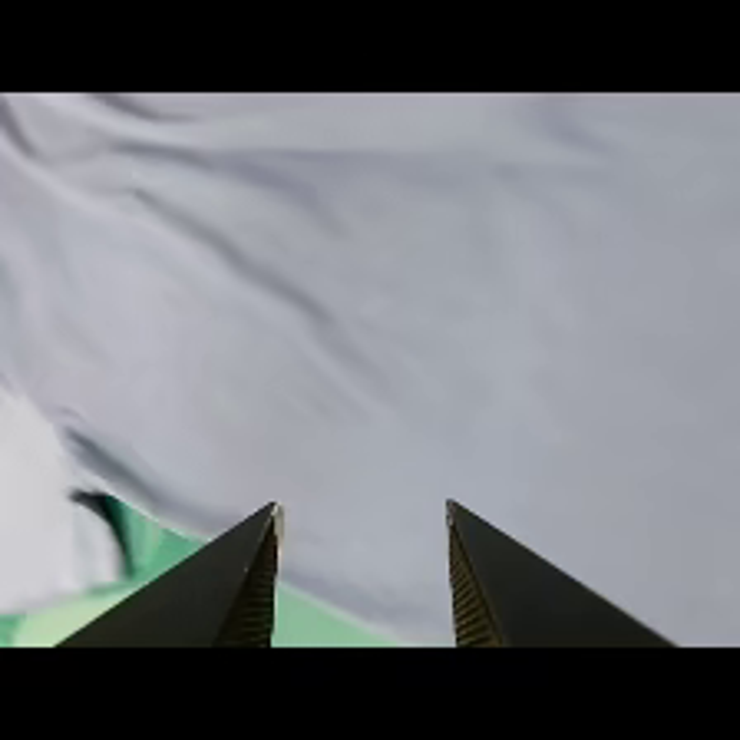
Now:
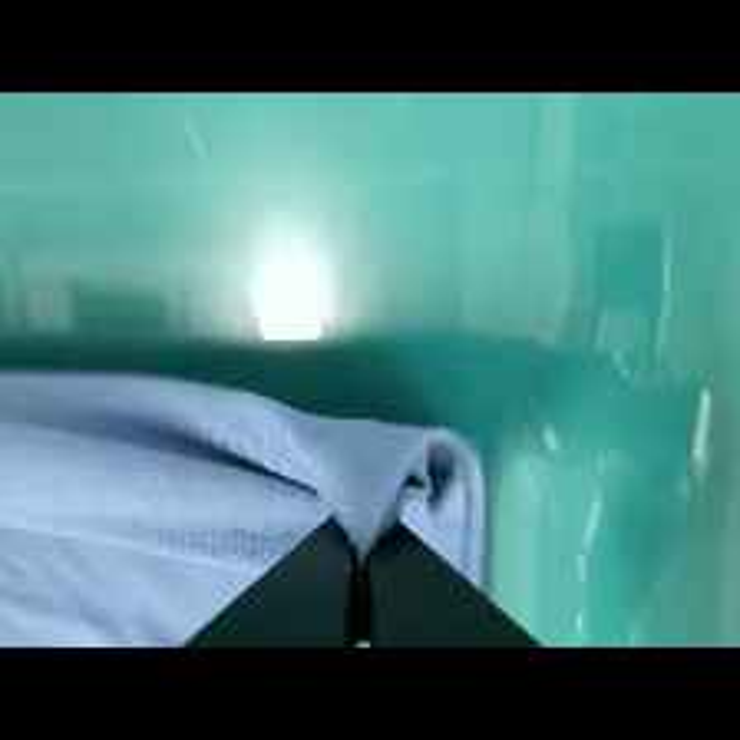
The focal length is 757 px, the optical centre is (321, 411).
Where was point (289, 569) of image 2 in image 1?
on the gripper
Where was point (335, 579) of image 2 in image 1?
on the gripper
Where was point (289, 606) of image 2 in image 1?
on the gripper
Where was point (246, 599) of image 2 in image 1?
on the gripper
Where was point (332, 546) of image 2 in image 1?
on the gripper
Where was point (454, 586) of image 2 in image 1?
on the gripper
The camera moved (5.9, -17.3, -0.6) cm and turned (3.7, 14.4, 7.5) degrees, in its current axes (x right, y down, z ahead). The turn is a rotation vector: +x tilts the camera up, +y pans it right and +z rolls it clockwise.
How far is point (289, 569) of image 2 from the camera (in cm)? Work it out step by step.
Match in image 1: it moves with the camera, so can't triangulate
Estimated depth ≈ 12.9 cm
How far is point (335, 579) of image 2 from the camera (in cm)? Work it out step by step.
Match in image 1: it moves with the camera, so can't triangulate
Estimated depth ≈ 12.6 cm
